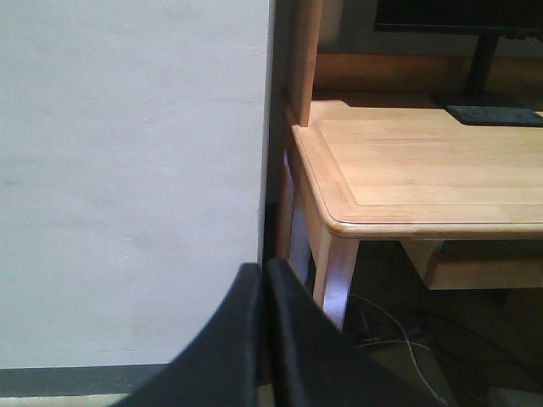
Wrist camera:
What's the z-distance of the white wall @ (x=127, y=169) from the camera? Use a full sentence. The white wall @ (x=127, y=169) appears at a camera distance of 0.759 meters.
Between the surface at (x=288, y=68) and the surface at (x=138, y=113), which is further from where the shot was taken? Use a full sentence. Of the surface at (x=138, y=113) and the surface at (x=288, y=68), the one sitting further away is the surface at (x=288, y=68).
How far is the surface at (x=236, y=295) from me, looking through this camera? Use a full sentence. In camera coordinates, the surface at (x=236, y=295) has a depth of 0.096 meters.
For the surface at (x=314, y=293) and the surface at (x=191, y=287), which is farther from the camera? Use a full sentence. Of the pair the surface at (x=314, y=293) and the surface at (x=191, y=287), the one farther out is the surface at (x=191, y=287).
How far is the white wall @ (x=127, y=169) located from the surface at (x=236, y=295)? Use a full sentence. The distance from the white wall @ (x=127, y=169) to the surface at (x=236, y=295) is 0.706 meters.
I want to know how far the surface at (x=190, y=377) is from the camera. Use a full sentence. Relative to the camera, the surface at (x=190, y=377) sits at a depth of 0.065 meters.
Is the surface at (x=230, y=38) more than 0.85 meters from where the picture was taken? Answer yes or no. No.
